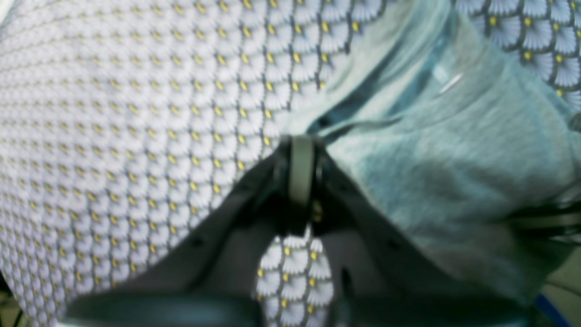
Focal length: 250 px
the point at [459, 106] distance from lens: 18.5 cm
depth to the point at [566, 140]: 16.6 cm
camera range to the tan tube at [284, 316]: not in the image
